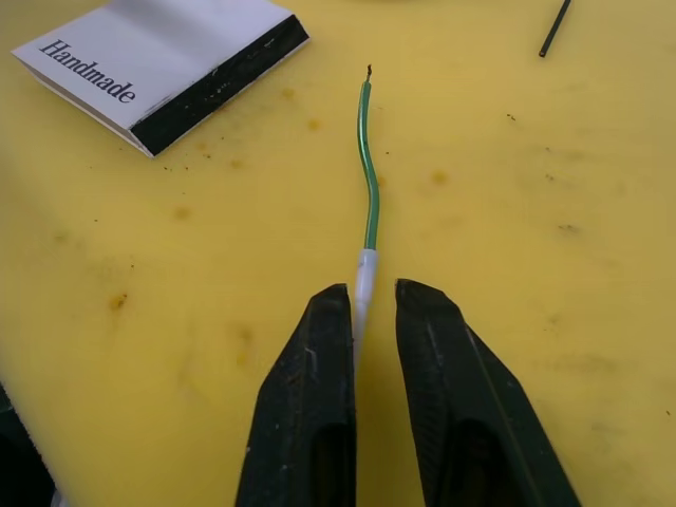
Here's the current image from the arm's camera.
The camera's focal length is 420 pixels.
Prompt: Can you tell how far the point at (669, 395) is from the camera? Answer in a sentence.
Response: Seen from the camera, the point at (669, 395) lies at a depth of 10.5 cm.

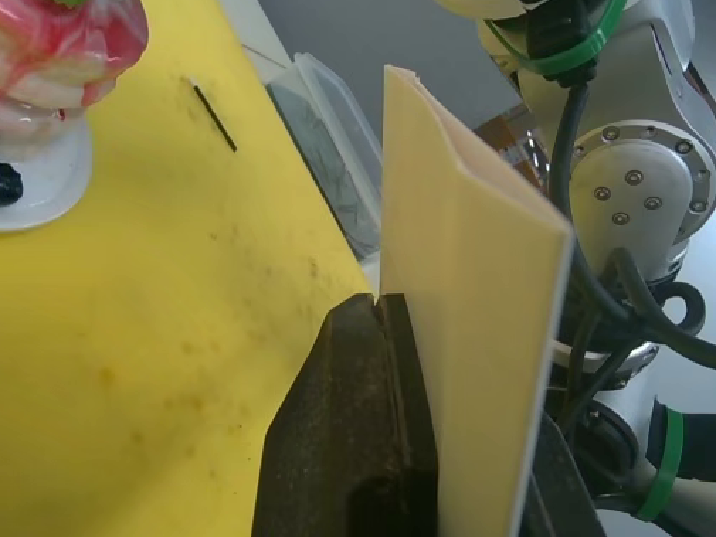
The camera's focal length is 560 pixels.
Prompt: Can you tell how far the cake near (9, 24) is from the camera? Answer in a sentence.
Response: Seen from the camera, the cake near (9, 24) lies at a depth of 12.7 cm.

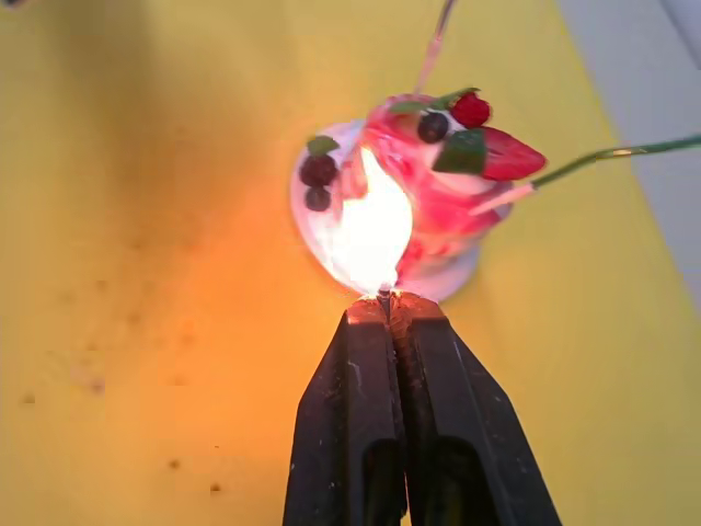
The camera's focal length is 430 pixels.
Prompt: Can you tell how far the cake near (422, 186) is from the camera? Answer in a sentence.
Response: Seen from the camera, the cake near (422, 186) lies at a depth of 20.0 cm.

